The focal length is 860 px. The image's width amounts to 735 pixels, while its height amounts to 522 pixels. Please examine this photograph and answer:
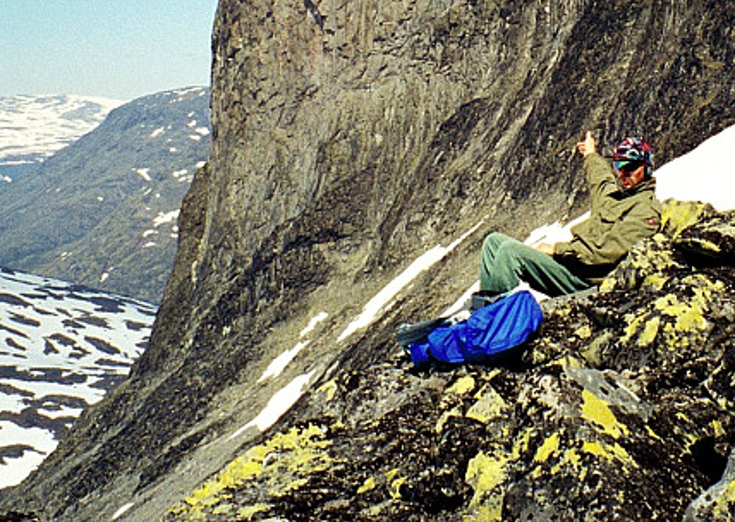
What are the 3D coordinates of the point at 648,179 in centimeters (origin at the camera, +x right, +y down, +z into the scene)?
(483, -137, 1429)

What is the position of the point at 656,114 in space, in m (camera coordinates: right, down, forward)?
(14.13, -7.08, 40.12)

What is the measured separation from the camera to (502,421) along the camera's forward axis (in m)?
9.91

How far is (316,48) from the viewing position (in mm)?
66029

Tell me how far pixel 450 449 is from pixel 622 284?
414 cm

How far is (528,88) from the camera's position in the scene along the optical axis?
5287cm

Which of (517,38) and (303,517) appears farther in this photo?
(517,38)

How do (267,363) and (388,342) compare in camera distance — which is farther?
(267,363)

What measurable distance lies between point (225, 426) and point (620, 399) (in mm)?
43636

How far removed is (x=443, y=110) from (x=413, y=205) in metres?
7.14

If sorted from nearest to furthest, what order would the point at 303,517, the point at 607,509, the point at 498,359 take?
the point at 607,509 < the point at 303,517 < the point at 498,359

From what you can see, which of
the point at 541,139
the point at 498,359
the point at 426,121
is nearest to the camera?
the point at 498,359

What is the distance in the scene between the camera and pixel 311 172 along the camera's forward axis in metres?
63.7

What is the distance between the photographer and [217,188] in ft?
237

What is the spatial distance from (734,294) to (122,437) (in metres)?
57.5

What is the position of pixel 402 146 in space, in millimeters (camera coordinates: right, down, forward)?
(2436, -7851, 58821)

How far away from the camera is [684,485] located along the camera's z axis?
764cm

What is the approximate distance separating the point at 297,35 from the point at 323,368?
3166cm

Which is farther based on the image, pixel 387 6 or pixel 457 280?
pixel 387 6

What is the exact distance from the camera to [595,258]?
1400 cm

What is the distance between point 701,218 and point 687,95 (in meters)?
29.4

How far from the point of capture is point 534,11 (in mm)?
55033

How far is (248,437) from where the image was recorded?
4455cm
